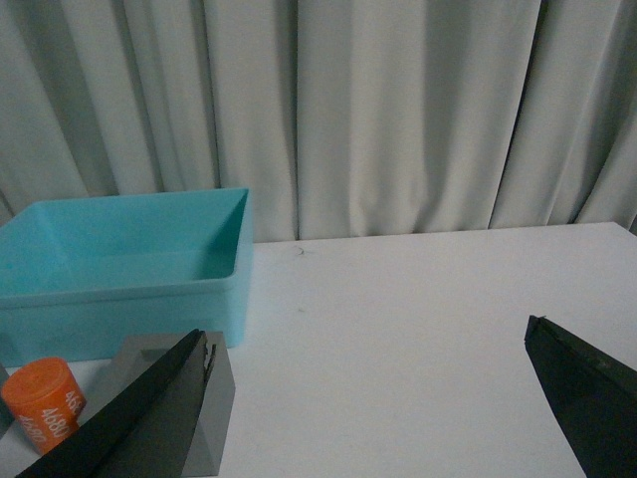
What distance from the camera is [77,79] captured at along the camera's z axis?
513 millimetres

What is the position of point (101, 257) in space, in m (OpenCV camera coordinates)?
(-0.348, 0.022, 0.630)

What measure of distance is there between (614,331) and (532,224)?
0.831ft

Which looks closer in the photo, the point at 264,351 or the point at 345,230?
the point at 264,351

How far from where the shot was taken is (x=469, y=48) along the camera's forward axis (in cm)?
50.2

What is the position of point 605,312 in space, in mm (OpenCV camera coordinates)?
(362, 86, 495)

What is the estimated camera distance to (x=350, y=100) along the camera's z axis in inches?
20.58

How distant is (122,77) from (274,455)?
47.5 centimetres

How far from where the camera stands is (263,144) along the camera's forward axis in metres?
0.568

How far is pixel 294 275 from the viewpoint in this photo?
1.898 feet

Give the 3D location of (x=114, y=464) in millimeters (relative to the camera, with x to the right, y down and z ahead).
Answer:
(-33, 35, 63)

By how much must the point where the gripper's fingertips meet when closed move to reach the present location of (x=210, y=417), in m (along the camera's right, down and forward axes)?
(-0.097, 0.120, 0.223)

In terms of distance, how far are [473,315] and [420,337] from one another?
0.083 meters

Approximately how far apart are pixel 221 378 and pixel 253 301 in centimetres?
18.1

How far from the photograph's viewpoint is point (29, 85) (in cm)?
50.0

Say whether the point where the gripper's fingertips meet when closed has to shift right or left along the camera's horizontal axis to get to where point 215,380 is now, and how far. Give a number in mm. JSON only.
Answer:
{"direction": "left", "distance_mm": 97}

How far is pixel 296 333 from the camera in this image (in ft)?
1.573

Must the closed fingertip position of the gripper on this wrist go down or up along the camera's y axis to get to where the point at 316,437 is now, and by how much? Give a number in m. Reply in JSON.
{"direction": "down", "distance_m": 0.156}

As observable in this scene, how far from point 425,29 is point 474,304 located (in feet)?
1.184

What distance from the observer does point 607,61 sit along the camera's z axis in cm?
53.8

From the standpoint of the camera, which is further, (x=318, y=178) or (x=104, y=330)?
(x=318, y=178)

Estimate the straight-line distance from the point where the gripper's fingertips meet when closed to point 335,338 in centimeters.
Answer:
38.0

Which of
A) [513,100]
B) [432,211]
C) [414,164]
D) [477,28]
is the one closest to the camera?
[477,28]

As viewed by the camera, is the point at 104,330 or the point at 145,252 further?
the point at 145,252

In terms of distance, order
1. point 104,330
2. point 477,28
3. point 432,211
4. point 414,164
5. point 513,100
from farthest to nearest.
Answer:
point 432,211
point 414,164
point 513,100
point 477,28
point 104,330

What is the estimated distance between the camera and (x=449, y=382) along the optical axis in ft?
1.349

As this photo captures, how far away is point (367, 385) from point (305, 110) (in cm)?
35.7
